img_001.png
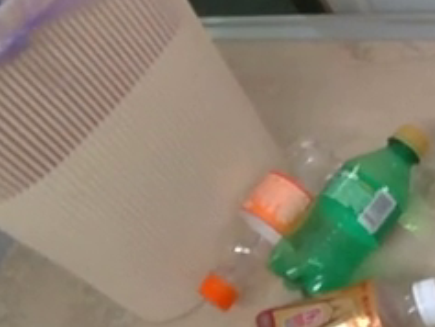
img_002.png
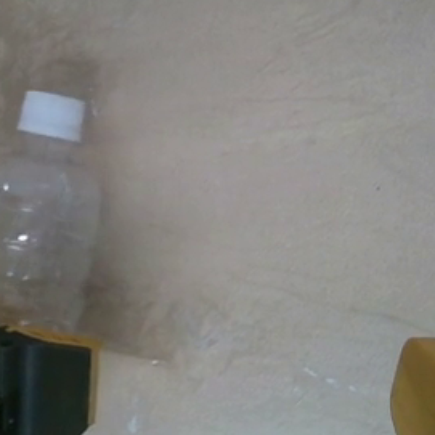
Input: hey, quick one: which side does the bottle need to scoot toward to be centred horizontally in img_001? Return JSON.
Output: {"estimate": "left"}
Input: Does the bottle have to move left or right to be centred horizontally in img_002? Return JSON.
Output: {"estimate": "right"}
